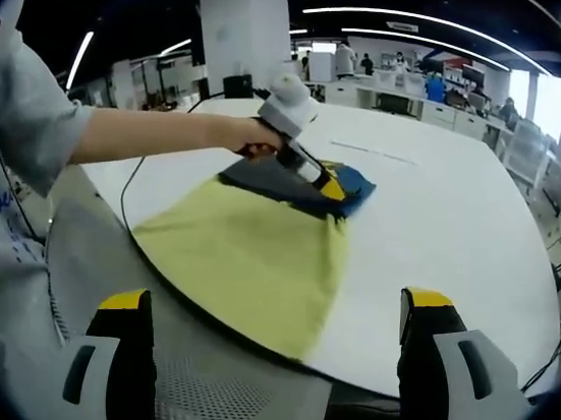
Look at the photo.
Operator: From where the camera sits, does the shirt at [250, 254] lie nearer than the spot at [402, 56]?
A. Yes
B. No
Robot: A
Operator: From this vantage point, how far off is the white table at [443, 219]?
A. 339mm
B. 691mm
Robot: A
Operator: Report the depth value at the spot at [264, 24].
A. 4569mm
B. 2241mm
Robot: B
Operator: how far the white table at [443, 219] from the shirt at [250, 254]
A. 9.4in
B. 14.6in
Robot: B
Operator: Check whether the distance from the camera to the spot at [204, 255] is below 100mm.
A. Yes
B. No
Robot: B
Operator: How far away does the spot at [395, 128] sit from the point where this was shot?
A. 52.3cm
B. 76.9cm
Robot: B
